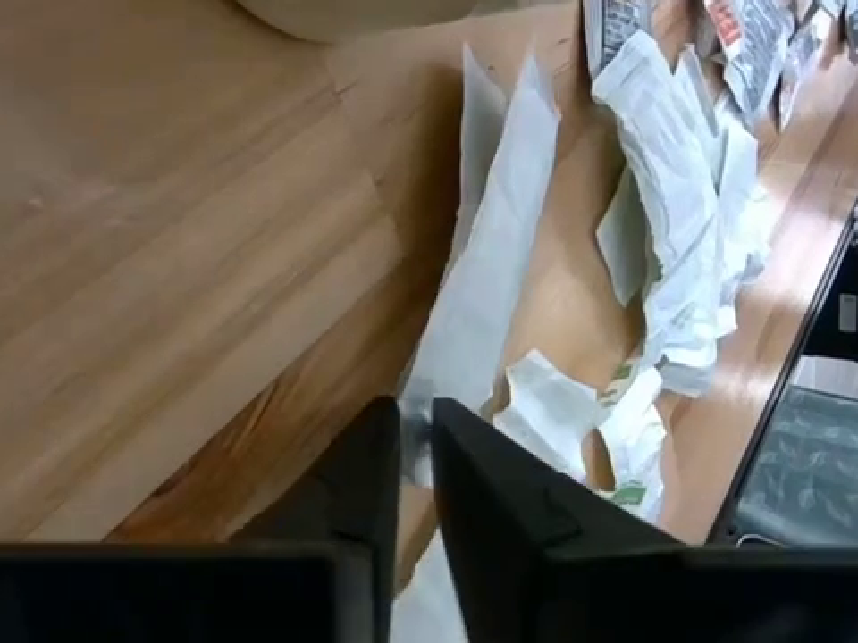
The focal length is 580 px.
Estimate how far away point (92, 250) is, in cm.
7.2
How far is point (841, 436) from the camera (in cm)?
214.1
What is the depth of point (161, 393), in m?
0.08
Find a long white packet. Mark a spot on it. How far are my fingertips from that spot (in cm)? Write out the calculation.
Where the fingertips would meet: pixel (415, 428), depth: about 11.0 cm
Long white packet: pixel (454, 367), depth: about 11.3 cm
Ahead = object depth - fingertip depth = 11.3 - 11.0 = 0.3 cm
Right of the fingertips: about 0.8 cm
Down from the fingertips: about -1.1 cm
Straight-line distance = sqrt(ahead^2 + right^2 + down^2) = sqrt(0.3^2 + 0.8^2 + (-1.1)^2) = 1.4 cm
